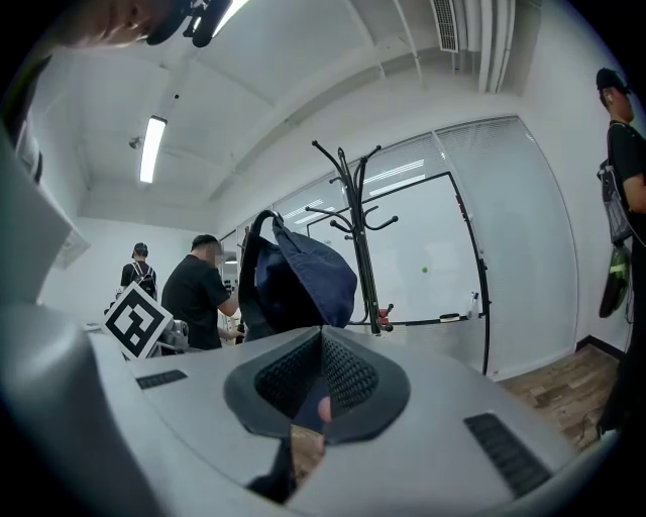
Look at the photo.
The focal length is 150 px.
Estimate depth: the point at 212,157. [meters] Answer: 2.145 meters
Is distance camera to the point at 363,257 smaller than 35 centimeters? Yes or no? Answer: no
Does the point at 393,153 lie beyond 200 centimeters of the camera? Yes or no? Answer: no
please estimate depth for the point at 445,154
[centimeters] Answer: 102.2 centimeters
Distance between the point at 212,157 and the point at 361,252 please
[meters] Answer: 3.272 meters
